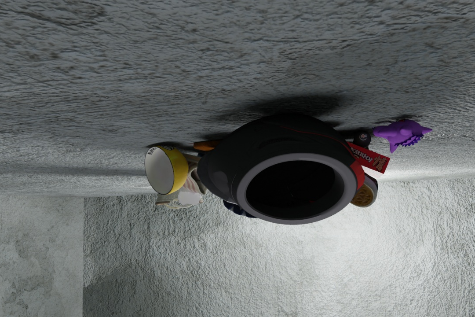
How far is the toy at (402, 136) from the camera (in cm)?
77.1
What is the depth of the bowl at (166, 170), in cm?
96.0
